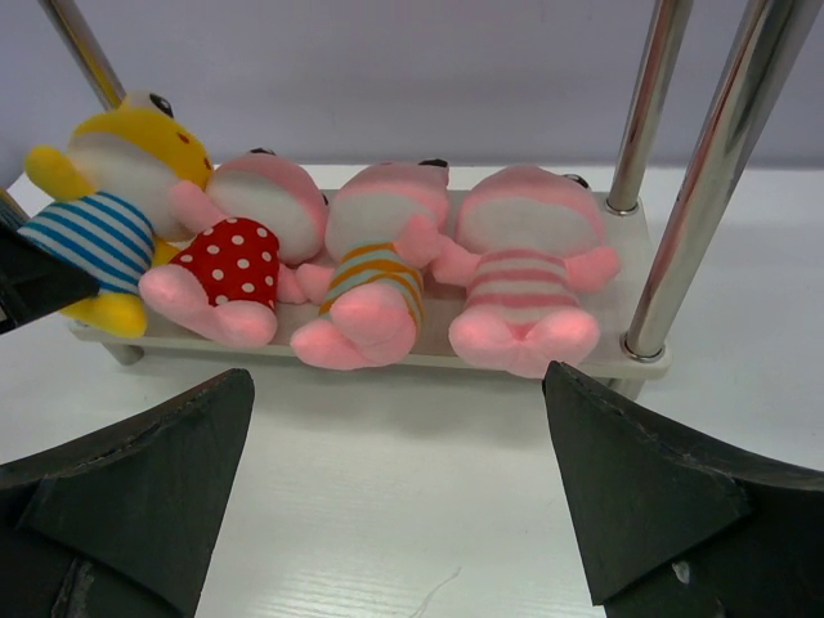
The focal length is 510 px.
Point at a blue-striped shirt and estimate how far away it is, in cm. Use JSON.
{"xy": [98, 232], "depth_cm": 35.5}
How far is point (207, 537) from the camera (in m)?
0.117
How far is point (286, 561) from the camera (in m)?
0.360
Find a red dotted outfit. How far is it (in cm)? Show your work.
Location: (233, 260)
Endpoints: (173, 259), (278, 264)
Size in the image = sqrt((278 - 173)^2 + (264 - 259)^2) = 105 px
Physical size: about 7.6 cm
Depth = focal length * physical size / size in the image = 510 * 7.6 / 105 = 36.9 cm
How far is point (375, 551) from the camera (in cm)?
35.9
